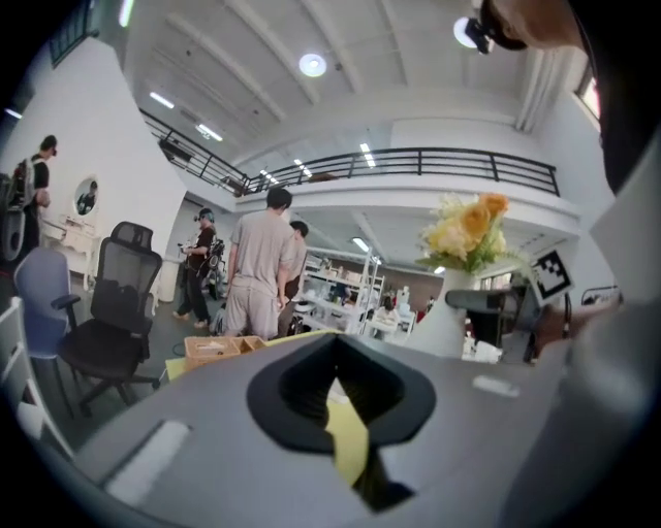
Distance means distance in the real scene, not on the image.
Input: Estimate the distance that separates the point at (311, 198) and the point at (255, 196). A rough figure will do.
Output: 1.9 meters
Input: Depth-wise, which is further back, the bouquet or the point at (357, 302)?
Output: the point at (357, 302)
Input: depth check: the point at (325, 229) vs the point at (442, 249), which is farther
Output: the point at (325, 229)
